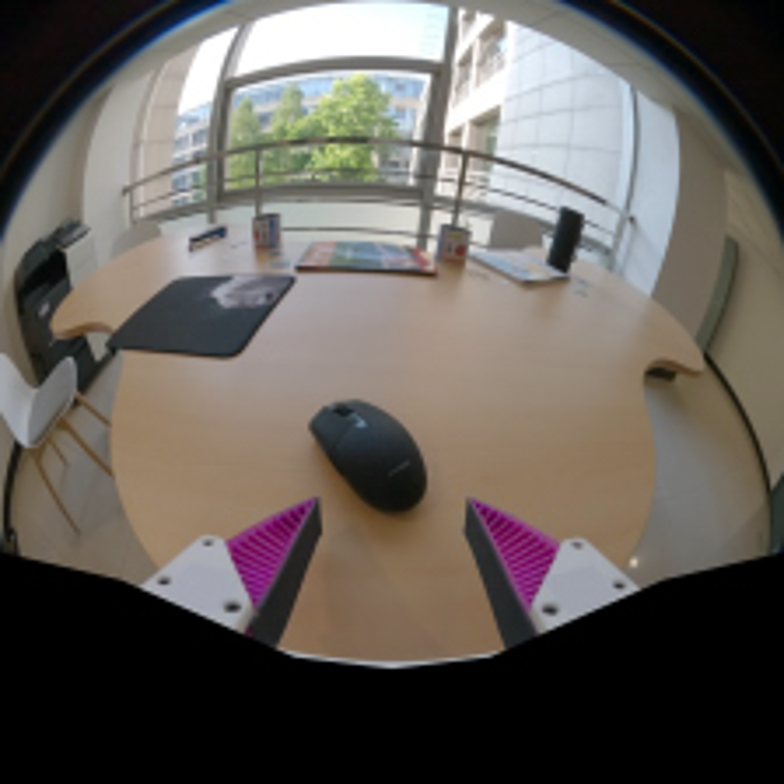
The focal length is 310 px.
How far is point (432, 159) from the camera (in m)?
1.471
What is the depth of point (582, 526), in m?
0.205
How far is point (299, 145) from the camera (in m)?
1.357
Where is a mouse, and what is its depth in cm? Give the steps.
Position in the image: (369, 446)
Endpoints: (343, 477), (402, 428)
Size in pixels = √((402 − 343)² + (477 − 428)²) = 77 px
Real size ≈ 5.6 cm
Distance from the camera = focal length × real size / size in pixels = 310 × 5.6 / 77 = 22.5 cm
